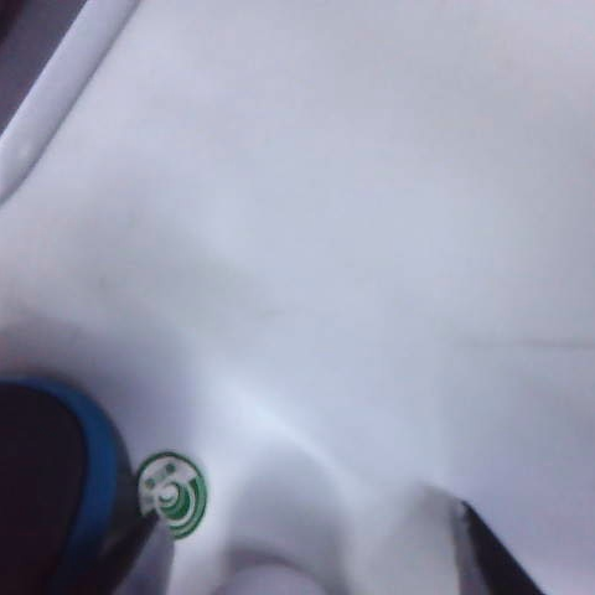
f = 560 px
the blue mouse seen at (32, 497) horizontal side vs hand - left
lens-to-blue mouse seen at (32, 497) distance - 10 cm
